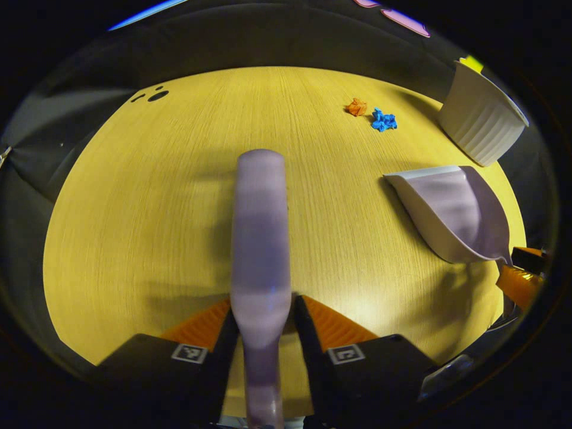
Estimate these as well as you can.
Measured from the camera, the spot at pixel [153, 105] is 27.9 cm away.
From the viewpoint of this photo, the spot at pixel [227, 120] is 24.8 cm away.
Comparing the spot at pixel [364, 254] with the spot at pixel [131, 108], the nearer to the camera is the spot at pixel [364, 254].
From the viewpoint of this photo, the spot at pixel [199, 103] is 27.5 cm away.
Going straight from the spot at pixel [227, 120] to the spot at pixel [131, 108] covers 32.7 cm.
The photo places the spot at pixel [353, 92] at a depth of 32.0 cm.
